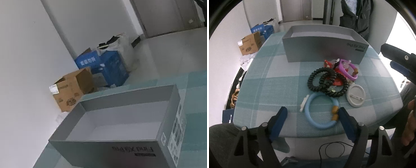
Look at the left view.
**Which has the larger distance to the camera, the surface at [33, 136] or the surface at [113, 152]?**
the surface at [33, 136]

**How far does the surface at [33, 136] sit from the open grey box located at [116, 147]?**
104.7 cm

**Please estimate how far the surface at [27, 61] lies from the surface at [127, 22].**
161.0 cm

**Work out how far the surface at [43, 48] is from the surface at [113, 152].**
121.8 cm

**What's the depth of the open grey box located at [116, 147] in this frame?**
17.9 cm

